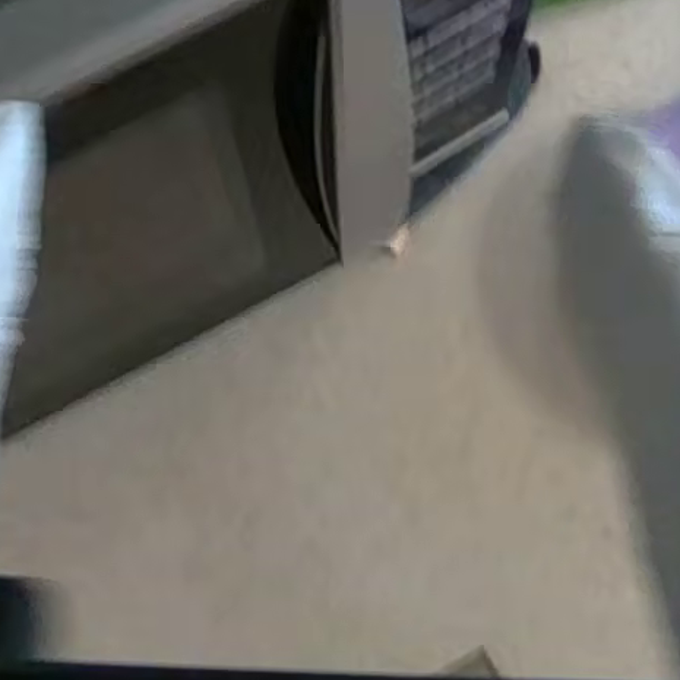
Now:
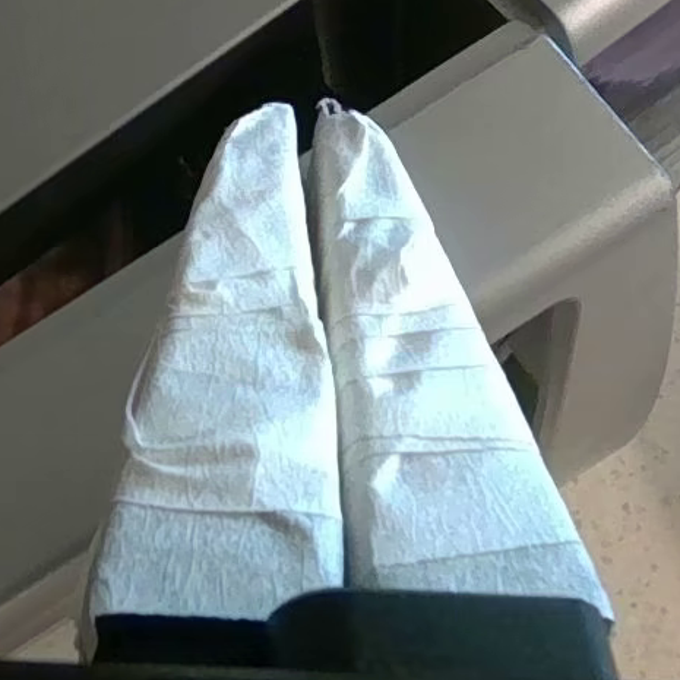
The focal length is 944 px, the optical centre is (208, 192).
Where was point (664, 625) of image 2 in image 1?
[492, 403]
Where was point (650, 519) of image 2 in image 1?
[489, 332]
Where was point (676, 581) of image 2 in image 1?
[503, 374]
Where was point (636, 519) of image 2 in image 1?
[479, 332]
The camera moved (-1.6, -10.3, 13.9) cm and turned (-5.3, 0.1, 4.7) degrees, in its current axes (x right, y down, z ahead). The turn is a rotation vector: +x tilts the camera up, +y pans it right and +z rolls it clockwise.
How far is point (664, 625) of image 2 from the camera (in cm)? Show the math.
Match in image 1: (492, 403)
Lens distortion: small
With the camera's turn undone = (492, 403) rotated by (5.3, -0.1, -4.7) degrees = (498, 290)
Shift in y = 290 − 625 = -335 px
Pixels from centre = 290 − 192 = 98 px
Depth = (focal length × move down − pixels from centre × move ahead) / shift = (944 × (-10.3) − 98 × 13.9) / (-335) = (-9723.2 − 1362.2) / (-335) = -11085.4 / (-335) = 33.1 cm
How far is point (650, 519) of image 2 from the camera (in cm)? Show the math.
Match in image 1: (489, 332)
Lens distortion: small
With the camera's turn undone = (489, 332) rotated by (5.3, -0.1, -4.7) degrees = (492, 221)
Shift in y = 221 − 519 = -298 px
Pixels from centre = 221 − 192 = 29 px
Depth = (focal length × move down − pixels from centre × move ahead) / shift = (944 × (-10.3) − 29 × 13.9) / (-298) = (-9723.2 − 403.1) / (-298) = -10126.3 / (-298) = 34.0 cm
